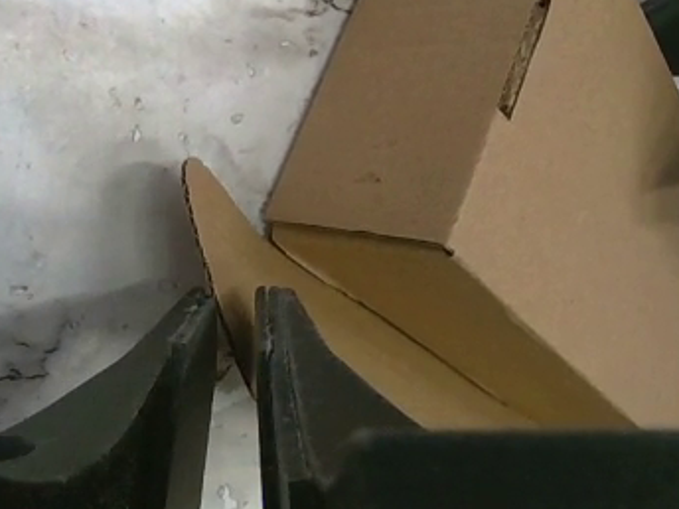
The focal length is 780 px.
**Question:** Which way is the box @ [496, 184] from the gripper, left or right? Answer in JSON.
**Answer:** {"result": "right"}

**Question:** tcp to the box @ [496, 184] along the approach axis, how far
Use cm. Answer in JSON.
**Answer:** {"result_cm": 2.0}

